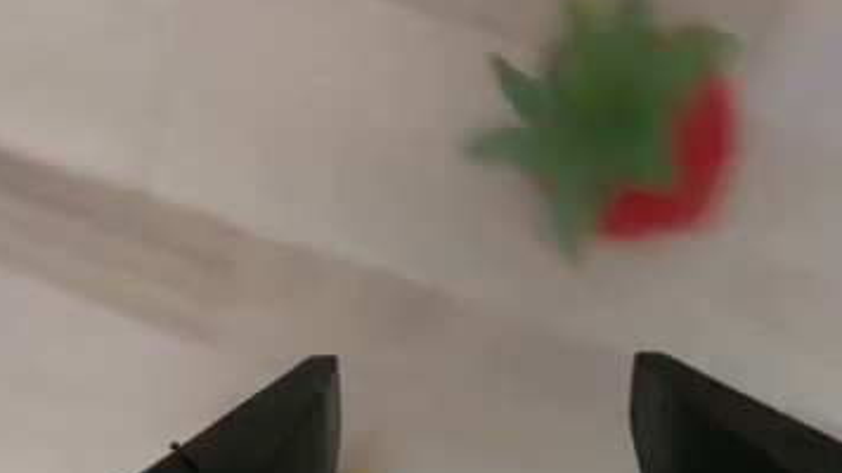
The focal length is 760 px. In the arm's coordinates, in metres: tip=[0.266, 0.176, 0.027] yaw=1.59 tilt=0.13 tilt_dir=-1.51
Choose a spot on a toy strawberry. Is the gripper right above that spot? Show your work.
Toy strawberry: pixel (620, 140)
Where the gripper would land: (491, 285)
Gap right in the picture ≈ 0.021 m
Gap up in the picture ≈ 0.029 m
Picture right, in the arm's axes = (cos(yaw), sin(yaw)) = (cos(1.59), sin(1.59)) = (-0.019, 1.000)
Picture up, in the arm's axes = (-sin(yaw), cos(yaw)) = (-1.000, -0.019)
Move = gap right · picture right + gap up · picture up = 0.021 · (-0.019, 1.000) + 0.029 · (-1.000, -0.019) = (-0.029, 0.020) m
New position = tip + move = (0.266, 0.176) + (-0.029, 0.020) = (0.237, 0.196) m
Length of the move = √((-0.029)² + 0.020²) = 0.035 m
Lined up (within 0.02 m)? 0.035 ≥ 0.02, so no
